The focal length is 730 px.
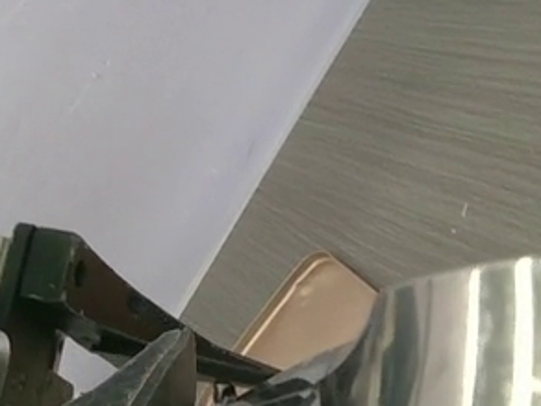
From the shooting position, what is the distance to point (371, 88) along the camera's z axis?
67.7cm

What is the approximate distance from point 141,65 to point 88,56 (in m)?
0.053

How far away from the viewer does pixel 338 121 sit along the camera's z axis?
68.9 cm

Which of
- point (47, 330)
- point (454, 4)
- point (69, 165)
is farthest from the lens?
point (69, 165)

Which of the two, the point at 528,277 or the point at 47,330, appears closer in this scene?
the point at 528,277

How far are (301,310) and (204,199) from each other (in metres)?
0.222

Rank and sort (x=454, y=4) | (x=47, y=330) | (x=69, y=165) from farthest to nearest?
1. (x=69, y=165)
2. (x=454, y=4)
3. (x=47, y=330)

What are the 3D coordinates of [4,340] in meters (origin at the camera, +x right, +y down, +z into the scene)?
(-0.057, 0.029, 0.154)

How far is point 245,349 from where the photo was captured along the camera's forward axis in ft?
2.058

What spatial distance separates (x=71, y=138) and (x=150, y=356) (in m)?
0.594

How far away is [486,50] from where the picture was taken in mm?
600

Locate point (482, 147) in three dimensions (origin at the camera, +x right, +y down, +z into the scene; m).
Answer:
(0.162, -0.042, 0.555)

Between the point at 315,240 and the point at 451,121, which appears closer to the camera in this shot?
the point at 451,121

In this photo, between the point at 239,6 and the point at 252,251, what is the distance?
0.813 ft

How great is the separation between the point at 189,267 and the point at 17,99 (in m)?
0.254

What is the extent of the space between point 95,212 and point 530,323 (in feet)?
2.237

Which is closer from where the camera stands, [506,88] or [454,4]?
[506,88]

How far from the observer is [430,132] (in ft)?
1.969

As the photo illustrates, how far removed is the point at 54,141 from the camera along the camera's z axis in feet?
2.234

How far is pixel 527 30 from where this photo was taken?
0.579 m

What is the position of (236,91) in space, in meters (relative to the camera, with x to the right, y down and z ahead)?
(-0.035, -0.114, 0.768)

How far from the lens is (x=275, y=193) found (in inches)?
27.68

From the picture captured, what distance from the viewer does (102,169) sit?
0.713 metres
